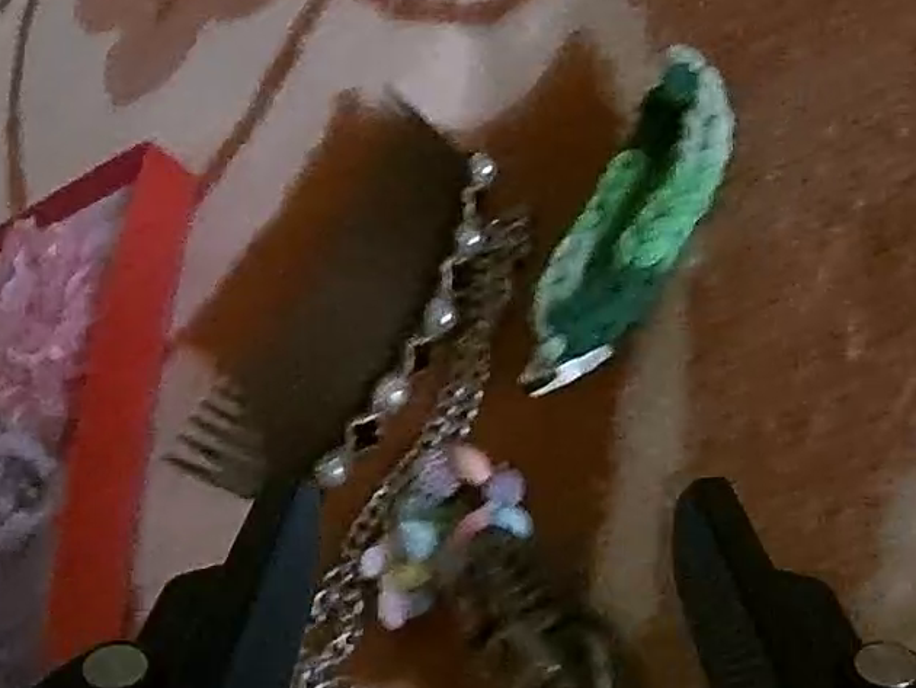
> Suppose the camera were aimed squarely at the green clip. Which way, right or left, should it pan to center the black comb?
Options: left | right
left
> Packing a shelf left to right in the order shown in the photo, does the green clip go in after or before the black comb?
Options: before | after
after
